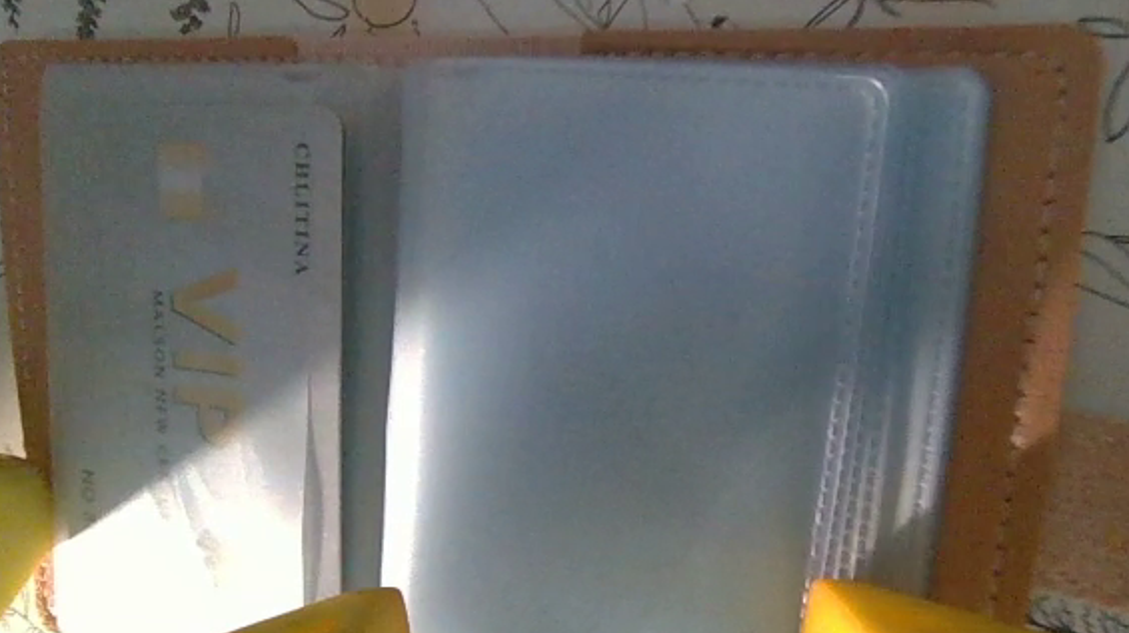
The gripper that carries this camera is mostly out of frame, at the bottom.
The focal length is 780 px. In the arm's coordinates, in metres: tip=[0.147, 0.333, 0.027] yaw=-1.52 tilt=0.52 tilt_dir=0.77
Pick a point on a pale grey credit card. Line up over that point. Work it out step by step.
Pale grey credit card: pixel (190, 212)
Spot straight below the gripper: (624, 609)
Gap right in the image ≈ -0.065 m
Gap up in the image ≈ 0.052 m
Image right, in the arm's axes = (cos(yaw), sin(yaw)) = (cos(-1.52), sin(-1.52)) = (0.051, -0.999)
Image up, in the arm's axes = (-sin(yaw), cos(yaw)) = (0.999, 0.051)
Move = gap right × image right + gap up × image up = -0.065 × (0.051, -0.999) + 0.052 × (0.999, 0.051) = (0.049, 0.068) m
Goal = tip + move = (0.147, 0.333) + (0.049, 0.068) = (0.196, 0.401) m
Length of the move = √(0.049² + 0.068²) = 0.084 m
Lined up before moving (within 0.02 m)? 0.084 ≥ 0.02, so no
